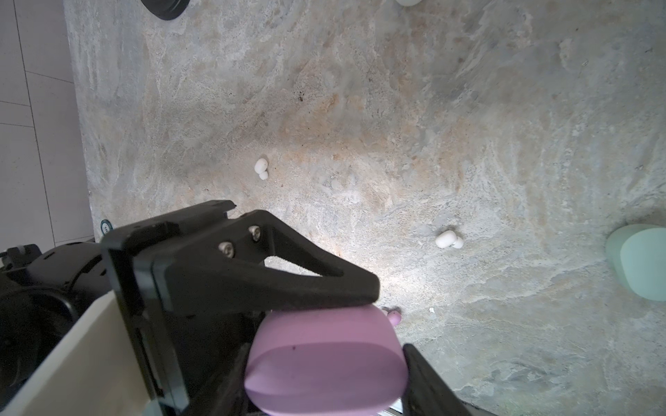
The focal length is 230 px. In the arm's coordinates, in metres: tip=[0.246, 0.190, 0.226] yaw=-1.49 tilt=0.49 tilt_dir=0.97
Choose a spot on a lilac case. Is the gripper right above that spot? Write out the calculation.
Lilac case: pixel (326, 355)
Where the gripper would land: (324, 353)
Gap right in the picture ~ 0.006 m
Gap up in the picture ~ 0.012 m
Picture right, in the arm's axes = (cos(yaw), sin(yaw)) = (cos(-1.49), sin(-1.49)) = (0.081, -0.997)
Picture up, in the arm's axes = (-sin(yaw), cos(yaw)) = (0.997, 0.081)
Move = gap right * picture right + gap up * picture up = 0.006 * (0.081, -0.997) + 0.012 * (0.997, 0.081) = (0.012, -0.005) m
Goal = tip + move = (0.246, 0.190) + (0.012, -0.005) = (0.258, 0.185) m
Length of the move = sqrt(0.012**2 + (-0.005)**2) = 0.013 m
Lined up (within 0.02 m)? 0.013 < 0.02, so yes
